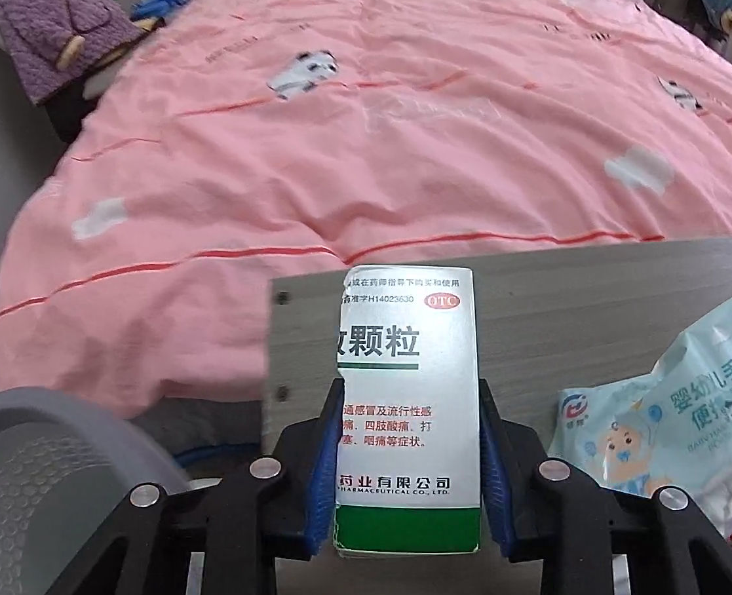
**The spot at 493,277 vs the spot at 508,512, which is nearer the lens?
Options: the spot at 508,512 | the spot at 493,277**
the spot at 508,512

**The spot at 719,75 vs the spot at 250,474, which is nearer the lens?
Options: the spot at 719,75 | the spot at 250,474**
the spot at 250,474

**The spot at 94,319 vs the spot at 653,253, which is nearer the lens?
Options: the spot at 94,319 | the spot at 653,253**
the spot at 653,253

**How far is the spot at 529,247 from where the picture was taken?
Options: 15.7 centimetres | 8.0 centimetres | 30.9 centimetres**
30.9 centimetres

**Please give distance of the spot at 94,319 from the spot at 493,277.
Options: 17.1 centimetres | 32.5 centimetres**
32.5 centimetres

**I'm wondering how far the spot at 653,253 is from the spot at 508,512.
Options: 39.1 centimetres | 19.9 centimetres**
19.9 centimetres

